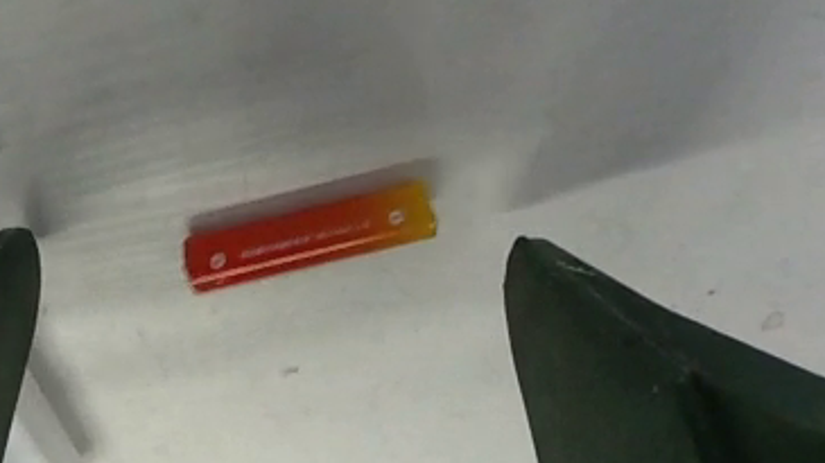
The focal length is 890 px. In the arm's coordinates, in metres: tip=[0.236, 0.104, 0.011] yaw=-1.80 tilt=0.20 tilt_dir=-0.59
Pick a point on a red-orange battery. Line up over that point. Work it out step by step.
Red-orange battery: pixel (394, 217)
Going straight down, the gripper lands at: (269, 249)
Gap right in the picture ≈ 0.020 m
Gap up in the picture ≈ 0.007 m
Picture right, in the arm's axes = (cos(yaw), sin(yaw)) = (cos(-1.80), sin(-1.80)) = (-0.227, -0.974)
Picture up, in the arm's axes = (-sin(yaw), cos(yaw)) = (0.974, -0.227)
Move = gap right × picture right + gap up × picture up = 0.020 × (-0.227, -0.974) + 0.007 × (0.974, -0.227) = (0.002, -0.021) m
Goal = tip + move = (0.236, 0.104) + (0.002, -0.021) = (0.238, 0.083) m
Length of the move = √(0.002² + (-0.021)²) = 0.021 m
Lined up already (within 0.02 m)? 0.021 ≥ 0.02, so no
